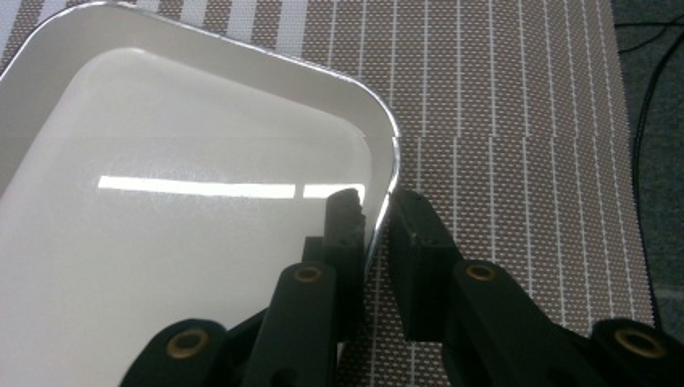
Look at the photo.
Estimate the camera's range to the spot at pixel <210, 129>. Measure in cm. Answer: Roughly 12.0 centimeters from the viewpoint.
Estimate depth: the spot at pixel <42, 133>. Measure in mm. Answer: Estimated at 125 millimeters.
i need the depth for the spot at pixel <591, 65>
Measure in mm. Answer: Roughly 153 millimeters.
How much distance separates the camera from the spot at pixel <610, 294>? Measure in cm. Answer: 12.8 centimeters from the camera.
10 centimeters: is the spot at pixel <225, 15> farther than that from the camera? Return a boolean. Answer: True
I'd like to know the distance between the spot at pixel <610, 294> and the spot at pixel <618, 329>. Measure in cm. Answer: roughly 9.1 centimeters
